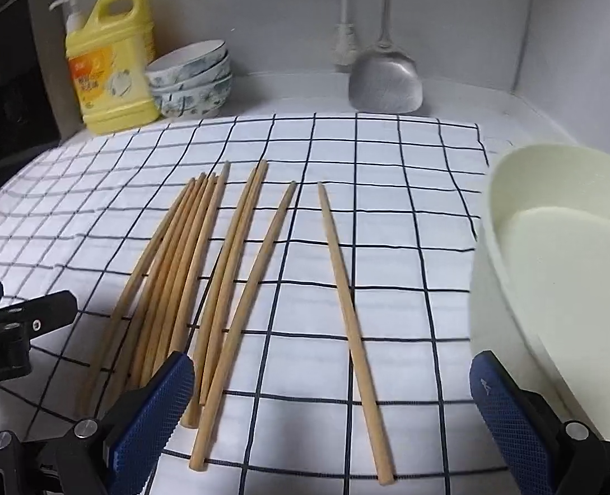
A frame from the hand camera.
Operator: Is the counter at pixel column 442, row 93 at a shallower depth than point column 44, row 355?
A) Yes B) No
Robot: B) No
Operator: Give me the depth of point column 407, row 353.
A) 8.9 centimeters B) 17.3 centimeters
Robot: B) 17.3 centimeters
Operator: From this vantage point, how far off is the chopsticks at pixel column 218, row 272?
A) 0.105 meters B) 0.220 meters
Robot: B) 0.220 meters
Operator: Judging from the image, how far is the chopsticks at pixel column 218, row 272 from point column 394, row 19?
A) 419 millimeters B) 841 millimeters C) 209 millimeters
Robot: A) 419 millimeters
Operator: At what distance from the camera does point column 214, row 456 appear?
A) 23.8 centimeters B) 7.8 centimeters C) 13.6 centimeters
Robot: C) 13.6 centimeters
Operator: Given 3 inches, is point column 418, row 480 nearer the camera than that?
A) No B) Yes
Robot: A) No
